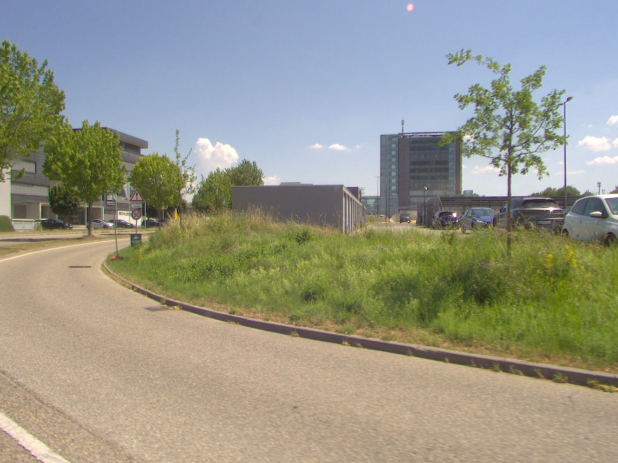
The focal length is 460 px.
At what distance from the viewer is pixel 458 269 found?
26.5 feet

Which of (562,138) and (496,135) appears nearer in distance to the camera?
(496,135)

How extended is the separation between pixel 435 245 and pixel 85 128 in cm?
3201

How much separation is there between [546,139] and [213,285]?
6.91 m

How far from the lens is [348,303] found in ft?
24.2

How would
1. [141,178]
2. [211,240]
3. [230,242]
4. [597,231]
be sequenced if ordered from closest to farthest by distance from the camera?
1. [597,231]
2. [230,242]
3. [211,240]
4. [141,178]

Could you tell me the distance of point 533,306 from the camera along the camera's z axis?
645cm

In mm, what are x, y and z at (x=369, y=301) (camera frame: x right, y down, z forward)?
(993, 1116, 7576)

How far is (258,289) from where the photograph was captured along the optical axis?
29.9ft

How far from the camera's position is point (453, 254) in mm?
9331

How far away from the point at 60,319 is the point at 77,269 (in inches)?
364

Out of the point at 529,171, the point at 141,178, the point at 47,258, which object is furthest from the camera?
the point at 141,178

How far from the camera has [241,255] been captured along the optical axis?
11904 mm

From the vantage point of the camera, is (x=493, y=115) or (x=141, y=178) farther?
(x=141, y=178)

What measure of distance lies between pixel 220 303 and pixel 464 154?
5.23 metres

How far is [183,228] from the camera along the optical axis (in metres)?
18.0

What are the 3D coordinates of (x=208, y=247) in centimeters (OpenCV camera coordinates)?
(-308, 47, 1384)

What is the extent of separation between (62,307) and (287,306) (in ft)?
15.2

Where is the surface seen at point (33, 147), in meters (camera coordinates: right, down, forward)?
(-13.00, -3.81, 21.18)

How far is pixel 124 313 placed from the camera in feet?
27.9

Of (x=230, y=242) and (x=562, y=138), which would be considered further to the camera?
(x=230, y=242)

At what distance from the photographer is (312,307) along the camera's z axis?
7506mm

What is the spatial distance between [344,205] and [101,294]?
50.5ft
